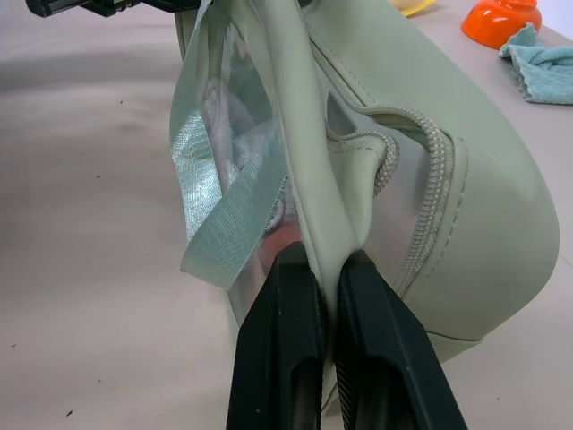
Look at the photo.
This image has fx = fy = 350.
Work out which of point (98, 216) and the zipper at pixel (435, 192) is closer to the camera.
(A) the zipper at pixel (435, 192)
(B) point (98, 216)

A

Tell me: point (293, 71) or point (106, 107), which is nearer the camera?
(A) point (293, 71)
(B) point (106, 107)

A

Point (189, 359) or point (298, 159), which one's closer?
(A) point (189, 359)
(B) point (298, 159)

B

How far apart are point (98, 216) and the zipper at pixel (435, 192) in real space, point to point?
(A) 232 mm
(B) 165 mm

A

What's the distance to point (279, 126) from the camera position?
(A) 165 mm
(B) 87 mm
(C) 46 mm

B

